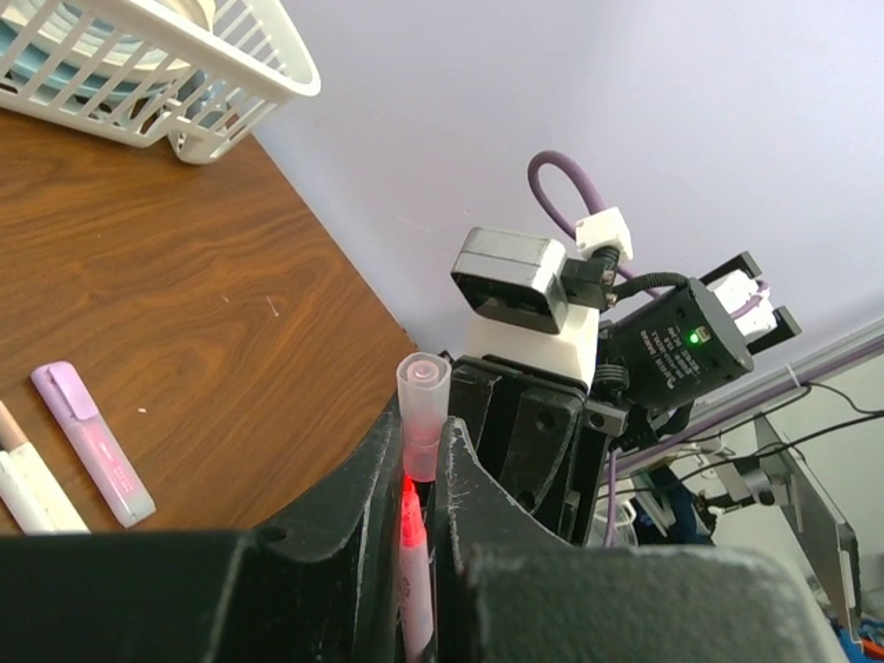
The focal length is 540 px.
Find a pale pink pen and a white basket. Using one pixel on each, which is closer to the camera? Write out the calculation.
Pale pink pen: pixel (60, 386), depth ≈ 33.7 cm
White basket: pixel (158, 76), depth ≈ 45.2 cm
Depths: 33.7 < 45.2
Closer to the camera: pale pink pen
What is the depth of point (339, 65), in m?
0.755
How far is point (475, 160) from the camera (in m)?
0.759
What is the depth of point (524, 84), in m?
0.710
